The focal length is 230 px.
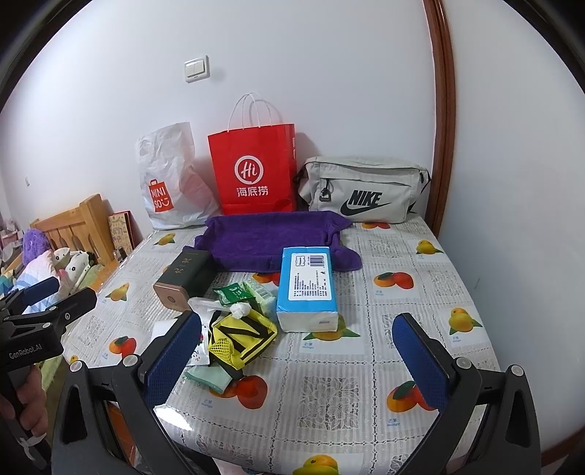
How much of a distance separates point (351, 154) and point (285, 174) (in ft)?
0.800

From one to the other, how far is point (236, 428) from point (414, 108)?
891 mm

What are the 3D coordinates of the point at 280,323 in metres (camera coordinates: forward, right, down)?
(0.328, -0.025, 0.113)

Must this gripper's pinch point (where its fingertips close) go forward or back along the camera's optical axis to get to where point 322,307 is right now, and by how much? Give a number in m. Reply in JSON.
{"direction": "forward", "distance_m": 0.184}

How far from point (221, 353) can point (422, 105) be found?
0.841m

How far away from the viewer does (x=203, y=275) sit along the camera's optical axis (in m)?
0.413

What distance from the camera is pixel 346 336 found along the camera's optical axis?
0.328 metres

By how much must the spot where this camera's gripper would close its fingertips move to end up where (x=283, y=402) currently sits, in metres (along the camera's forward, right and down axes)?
(0.115, -0.019, 0.165)

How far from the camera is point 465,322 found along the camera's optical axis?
12.08 inches

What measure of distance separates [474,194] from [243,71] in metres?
0.791

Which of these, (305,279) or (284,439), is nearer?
(284,439)

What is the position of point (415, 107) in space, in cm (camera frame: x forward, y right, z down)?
(55.1, 38.4, -46.0)

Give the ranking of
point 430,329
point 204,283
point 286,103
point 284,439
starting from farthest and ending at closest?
point 286,103
point 204,283
point 430,329
point 284,439

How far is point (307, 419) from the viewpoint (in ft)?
0.735

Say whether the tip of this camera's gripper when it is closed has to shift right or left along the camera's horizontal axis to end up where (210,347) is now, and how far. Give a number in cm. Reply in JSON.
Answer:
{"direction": "left", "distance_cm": 12.0}

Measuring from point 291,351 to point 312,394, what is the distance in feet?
0.250

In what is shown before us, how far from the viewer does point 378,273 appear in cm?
44.5

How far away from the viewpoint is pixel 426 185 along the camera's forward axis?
0.690 m

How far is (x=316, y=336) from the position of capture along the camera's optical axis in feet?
1.095

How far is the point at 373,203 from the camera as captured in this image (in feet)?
1.923

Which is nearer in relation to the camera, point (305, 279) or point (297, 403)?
point (297, 403)

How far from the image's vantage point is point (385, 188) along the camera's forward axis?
57.2 centimetres

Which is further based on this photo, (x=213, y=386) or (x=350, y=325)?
(x=350, y=325)

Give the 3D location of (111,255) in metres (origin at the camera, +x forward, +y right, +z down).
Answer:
(0.855, -0.942, 0.034)

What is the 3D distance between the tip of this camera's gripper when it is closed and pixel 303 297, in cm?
20.2

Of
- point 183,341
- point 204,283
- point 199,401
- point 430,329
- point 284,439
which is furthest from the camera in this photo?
point 204,283

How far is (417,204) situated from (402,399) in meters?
0.694
